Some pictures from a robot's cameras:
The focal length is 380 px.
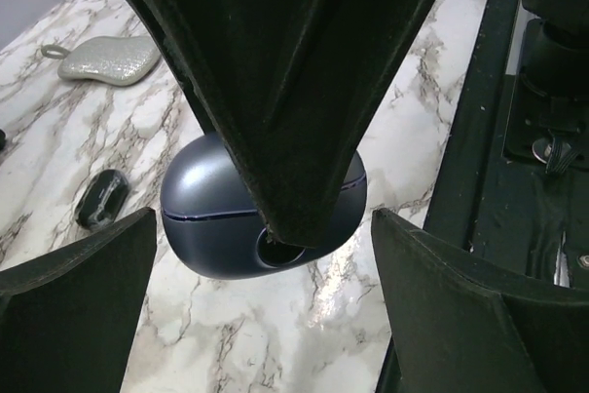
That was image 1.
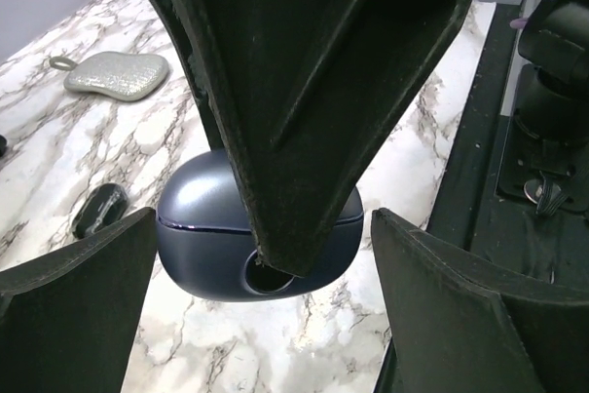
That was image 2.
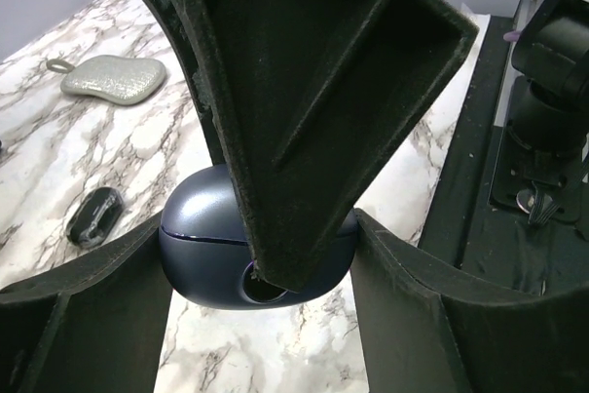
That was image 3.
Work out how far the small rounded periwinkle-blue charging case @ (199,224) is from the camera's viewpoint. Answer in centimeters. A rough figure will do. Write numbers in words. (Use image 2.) Ten centimetres.
